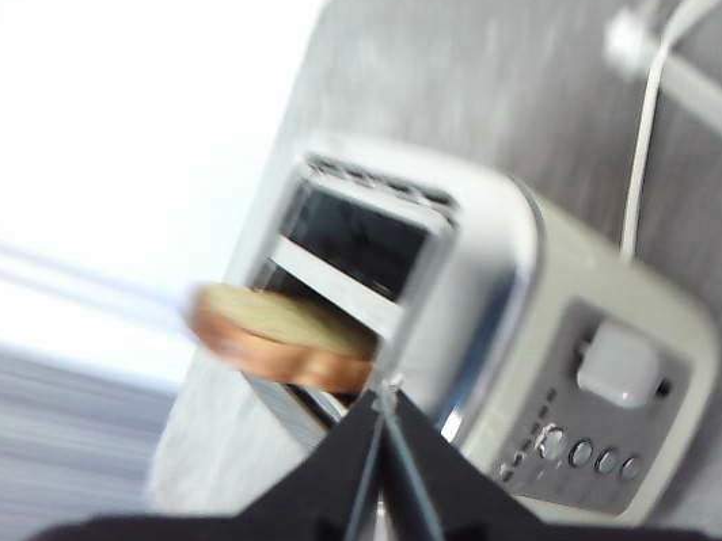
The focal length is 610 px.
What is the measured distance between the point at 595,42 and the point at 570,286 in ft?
1.033

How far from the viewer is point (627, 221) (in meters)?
0.392

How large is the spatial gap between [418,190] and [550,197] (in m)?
0.209

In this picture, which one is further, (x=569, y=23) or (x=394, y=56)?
(x=394, y=56)

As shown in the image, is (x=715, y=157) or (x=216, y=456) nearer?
(x=715, y=157)

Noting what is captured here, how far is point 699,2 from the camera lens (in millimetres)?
399

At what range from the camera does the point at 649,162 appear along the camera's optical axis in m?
0.395

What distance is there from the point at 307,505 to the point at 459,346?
157mm

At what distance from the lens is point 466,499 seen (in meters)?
0.084

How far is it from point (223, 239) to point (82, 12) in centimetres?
40.1

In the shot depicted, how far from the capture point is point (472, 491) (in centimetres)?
8.7

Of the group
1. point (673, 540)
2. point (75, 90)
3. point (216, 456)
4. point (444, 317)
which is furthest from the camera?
point (75, 90)

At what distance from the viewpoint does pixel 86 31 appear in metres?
0.874

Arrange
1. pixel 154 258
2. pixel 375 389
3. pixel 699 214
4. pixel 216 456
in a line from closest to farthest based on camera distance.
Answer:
pixel 375 389, pixel 699 214, pixel 216 456, pixel 154 258

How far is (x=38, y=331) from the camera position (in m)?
1.170

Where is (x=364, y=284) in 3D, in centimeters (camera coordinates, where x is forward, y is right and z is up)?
(30.2, 0.2, -0.7)

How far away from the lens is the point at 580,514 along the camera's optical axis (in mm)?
272

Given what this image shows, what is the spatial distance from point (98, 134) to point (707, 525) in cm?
92.5

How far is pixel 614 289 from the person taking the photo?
0.793 feet

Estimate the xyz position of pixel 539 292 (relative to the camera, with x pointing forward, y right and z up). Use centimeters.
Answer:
(22.0, 6.5, -0.8)

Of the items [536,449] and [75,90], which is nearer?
[536,449]

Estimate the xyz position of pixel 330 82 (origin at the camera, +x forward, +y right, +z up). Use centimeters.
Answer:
(82.2, -4.0, 25.0)

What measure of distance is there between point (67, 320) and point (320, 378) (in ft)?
3.370
